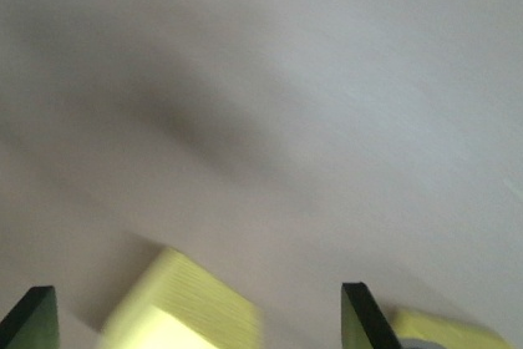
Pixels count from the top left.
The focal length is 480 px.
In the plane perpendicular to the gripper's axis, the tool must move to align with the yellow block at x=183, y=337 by 0.4 inches left and 2.0 inches down.
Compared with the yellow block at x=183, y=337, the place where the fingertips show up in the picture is higher.
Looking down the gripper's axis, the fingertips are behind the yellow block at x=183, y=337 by 2.2 inches.
